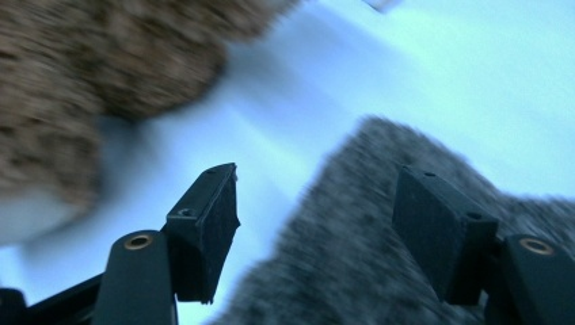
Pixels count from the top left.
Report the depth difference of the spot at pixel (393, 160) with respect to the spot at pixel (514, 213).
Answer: 3.1 centimeters
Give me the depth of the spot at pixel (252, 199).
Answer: 15.7 centimeters
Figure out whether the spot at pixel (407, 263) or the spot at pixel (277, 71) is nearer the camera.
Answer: The spot at pixel (407, 263)
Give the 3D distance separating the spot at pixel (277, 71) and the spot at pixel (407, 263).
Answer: 14.2 centimeters
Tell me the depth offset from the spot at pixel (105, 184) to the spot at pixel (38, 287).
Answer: -2.5 centimeters
